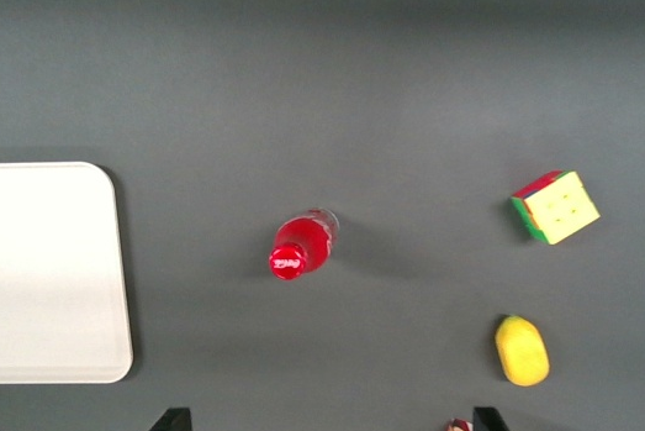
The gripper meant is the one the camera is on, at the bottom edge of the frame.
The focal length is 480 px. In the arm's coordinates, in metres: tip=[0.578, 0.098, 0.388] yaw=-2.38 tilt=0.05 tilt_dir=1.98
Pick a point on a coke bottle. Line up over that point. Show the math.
Coke bottle: pixel (306, 238)
Spot straight below the gripper: (355, 239)
Offset right in the picture ≈ -0.038 m
Offset up in the picture ≈ 0.021 m
Picture right, in the arm's axes = (cos(yaw), sin(yaw)) = (cos(-2.38), sin(-2.38)) = (-0.724, -0.690)
Picture up, in the arm's axes = (-sin(yaw), cos(yaw)) = (0.690, -0.724)
Move = offset right × picture right + offset up × picture up = -0.038 × (-0.724, -0.690) + 0.021 × (0.690, -0.724) = (0.042, 0.011) m
Target = tip + move = (0.578, 0.098) + (0.042, 0.011) = (0.620, 0.109) m
Length of the move = √(0.042² + 0.011²) = 0.043 m
Lined up before the move (within 0.02 m)? 0.043 ≥ 0.02, so no
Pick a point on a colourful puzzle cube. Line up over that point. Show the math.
Colourful puzzle cube: pixel (555, 208)
Spot straight below the gripper: (355, 239)
Offset right in the picture ≈ 0.207 m
Offset up in the picture ≈ 0.036 m
Picture right, in the arm's axes = (cos(yaw), sin(yaw)) = (cos(-2.38), sin(-2.38)) = (-0.724, -0.690)
Picture up, in the arm's axes = (-sin(yaw), cos(yaw)) = (0.690, -0.724)
Move = offset right × picture right + offset up × picture up = 0.207 × (-0.724, -0.690) + 0.036 × (0.690, -0.724) = (-0.125, -0.169) m
Target = tip + move = (0.578, 0.098) + (-0.125, -0.169) = (0.453, -0.071) m
Length of the move = √((-0.125)² + (-0.169)²) = 0.210 m
Lined up before the move (within 0.02 m)? 0.210 ≥ 0.02, so no
